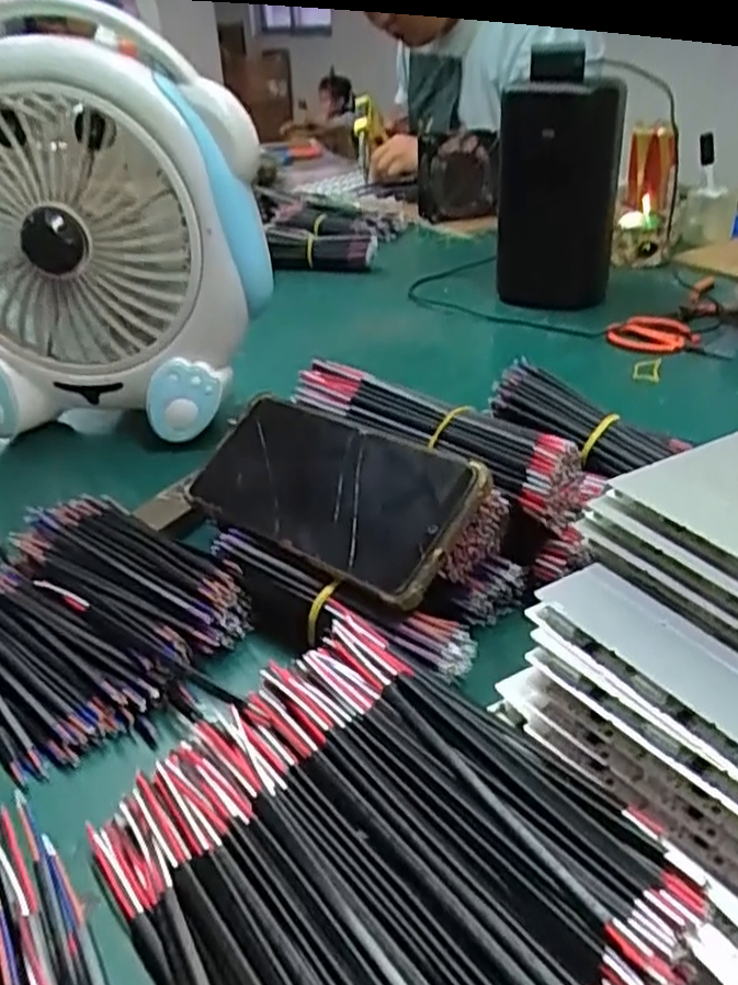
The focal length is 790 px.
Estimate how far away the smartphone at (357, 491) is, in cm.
39.7
